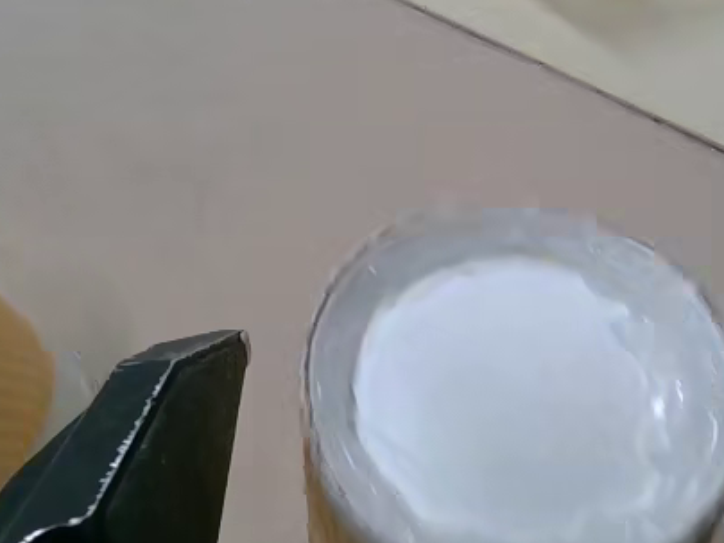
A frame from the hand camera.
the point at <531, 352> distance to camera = 8 centimetres
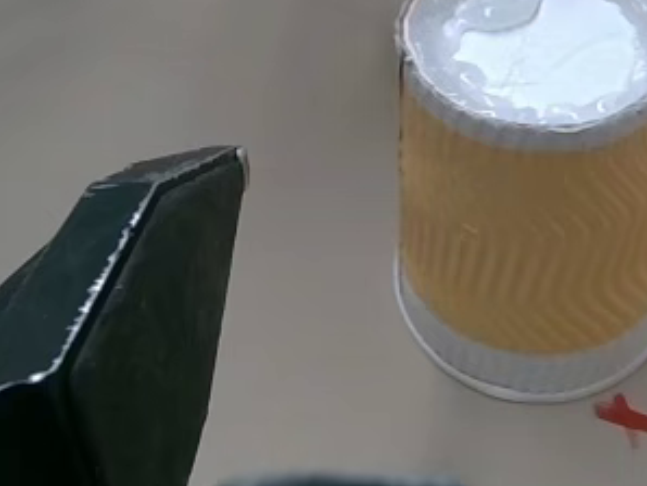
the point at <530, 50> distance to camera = 15 centimetres
